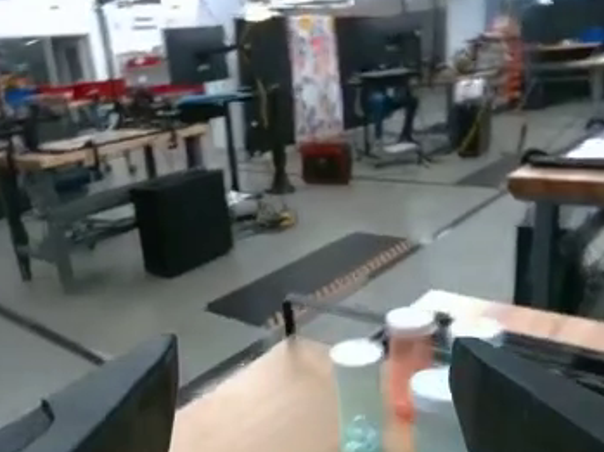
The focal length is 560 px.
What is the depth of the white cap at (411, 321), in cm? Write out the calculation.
Real size ≈ 2.6 cm
Edges: (386, 321), (435, 321)
Size in pixels = 435 − 386 = 49 px
Distance = focal length × real size / size in pixels = 560 × 2.6 / 49 = 29.7 cm
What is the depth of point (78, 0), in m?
4.55
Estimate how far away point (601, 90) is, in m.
4.79
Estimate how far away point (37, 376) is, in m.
2.38
